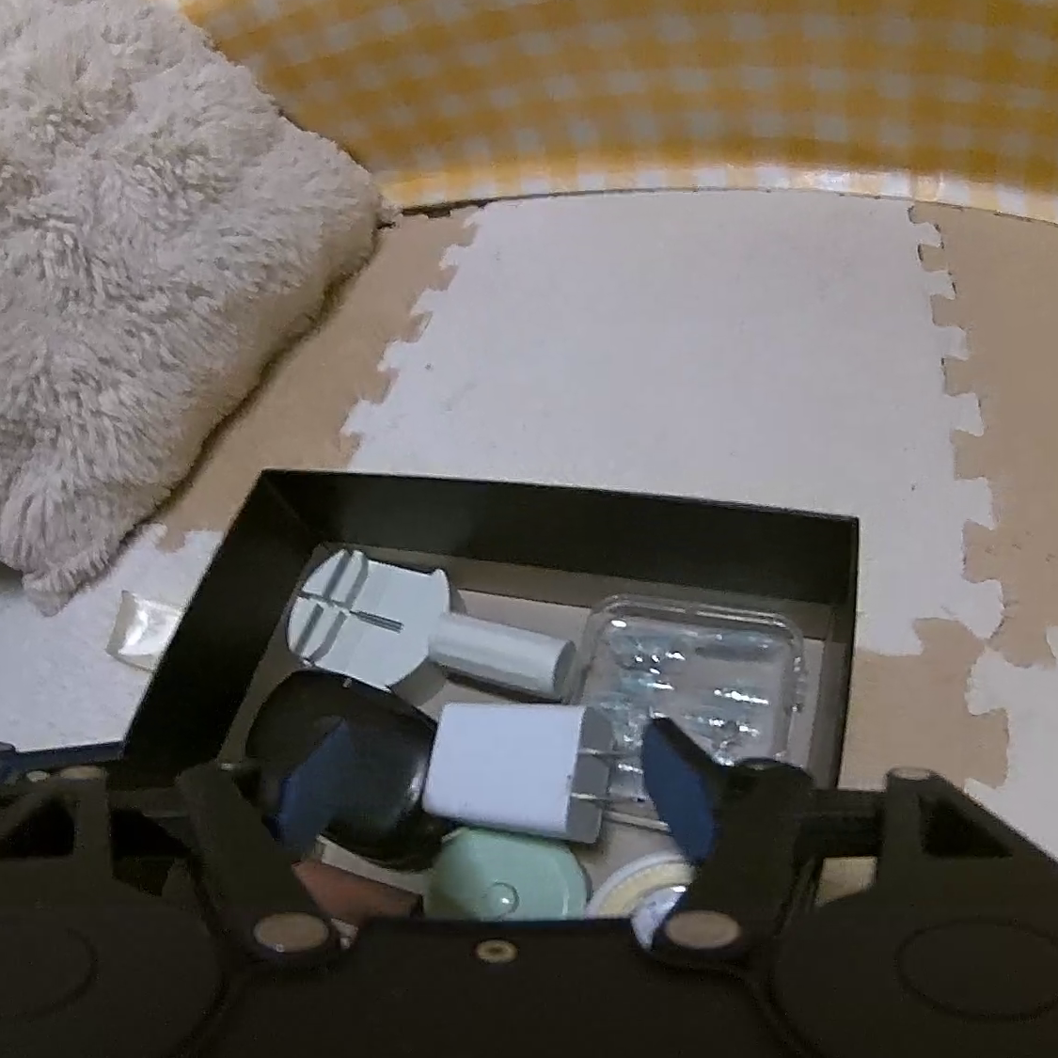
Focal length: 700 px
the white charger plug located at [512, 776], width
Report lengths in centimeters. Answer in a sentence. Side to side, the width of the white charger plug located at [512, 776] is about 3.6 cm.
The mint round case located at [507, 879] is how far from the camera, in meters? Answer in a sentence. From the lens, the mint round case located at [507, 879] is about 0.189 m away.
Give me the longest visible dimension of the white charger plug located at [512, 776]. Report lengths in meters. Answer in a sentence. End to end, the white charger plug located at [512, 776] spans about 0.051 m.
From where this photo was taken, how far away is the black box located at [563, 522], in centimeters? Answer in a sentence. The z-distance from the camera to the black box located at [563, 522] is 20.8 cm.
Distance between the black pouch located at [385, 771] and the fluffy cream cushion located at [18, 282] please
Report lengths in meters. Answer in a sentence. The distance separating the black pouch located at [385, 771] and the fluffy cream cushion located at [18, 282] is roughly 0.290 m.
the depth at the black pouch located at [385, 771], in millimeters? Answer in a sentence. The camera sees the black pouch located at [385, 771] at a depth of 201 mm.
